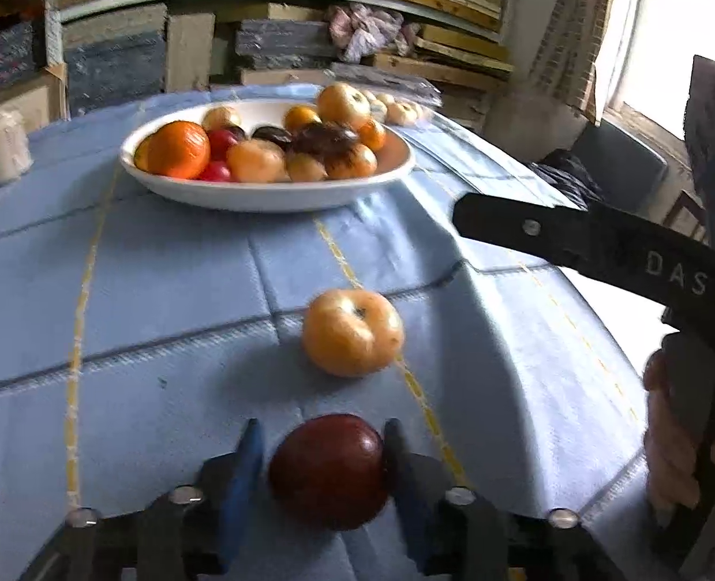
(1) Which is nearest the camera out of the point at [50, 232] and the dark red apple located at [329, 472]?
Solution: Comparing the point at [50, 232] with the dark red apple located at [329, 472], the nearer to the camera is the dark red apple located at [329, 472].
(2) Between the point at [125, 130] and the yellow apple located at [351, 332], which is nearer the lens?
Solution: Between the point at [125, 130] and the yellow apple located at [351, 332], the nearer to the camera turns out to be the yellow apple located at [351, 332].
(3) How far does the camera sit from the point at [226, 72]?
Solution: In camera coordinates, the point at [226, 72] has a depth of 1221 millimeters.
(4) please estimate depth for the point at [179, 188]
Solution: The point at [179, 188] appears at a camera distance of 196 millimeters.
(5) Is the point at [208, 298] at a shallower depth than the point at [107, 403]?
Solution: no
